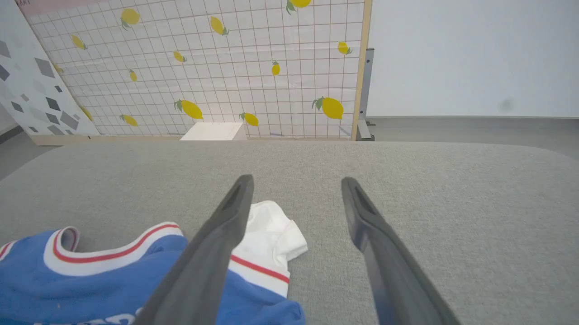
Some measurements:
> Work out whether the spot at pixel (x=321, y=213) or the lemon-print screen at pixel (x=225, y=67) is the more distant one. Return JSON.
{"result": "lemon-print screen at pixel (x=225, y=67)"}
> How much farther than the spot at pixel (x=258, y=286) is the spot at pixel (x=299, y=16) from the camera? Measure in centimetres. Return JSON.
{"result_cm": 45.0}
> Checking: how far is the spot at pixel (x=496, y=193) from my camera right now? Measure in centimetres. Return JSON.
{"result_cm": 26.4}
> How much distance separates the camera from the spot at pixel (x=312, y=243)? Measure in centimetres. Return JSON.
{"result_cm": 22.9}
> Any idea how far the lemon-print screen at pixel (x=225, y=67) is from the spot at pixel (x=496, y=193)? Measure in centimetres. Return JSON.
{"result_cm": 78.2}
> Is the spot at pixel (x=107, y=173) or is the spot at pixel (x=510, y=132) the farther one from the camera? Return JSON.
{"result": "spot at pixel (x=510, y=132)"}
> Next, the distance between the spot at pixel (x=312, y=243) and the spot at pixel (x=321, y=213). Measure in centimetres. Return JSON.
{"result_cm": 3.9}
